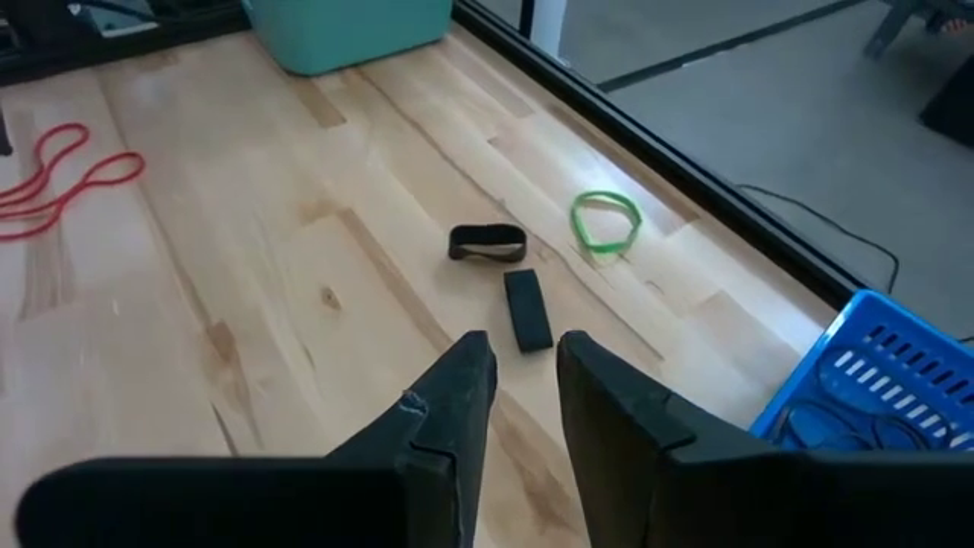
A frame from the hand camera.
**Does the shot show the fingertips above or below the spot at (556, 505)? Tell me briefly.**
In the shot, the fingertips are above the spot at (556, 505).

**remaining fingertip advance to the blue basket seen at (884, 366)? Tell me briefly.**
About 145 mm.

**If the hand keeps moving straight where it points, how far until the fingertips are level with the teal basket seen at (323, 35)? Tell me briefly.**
Roughly 392 mm.

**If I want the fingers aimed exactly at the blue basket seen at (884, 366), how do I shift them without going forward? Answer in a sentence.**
The offset is 216 mm to the right and 93 mm down.

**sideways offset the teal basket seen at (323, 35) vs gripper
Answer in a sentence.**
It comes to 156 mm to the left.

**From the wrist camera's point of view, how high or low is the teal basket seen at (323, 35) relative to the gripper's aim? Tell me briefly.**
96 mm up in the wrist view.

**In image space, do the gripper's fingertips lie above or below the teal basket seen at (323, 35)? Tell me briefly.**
In the picture, the gripper's fingertips are below the teal basket seen at (323, 35).

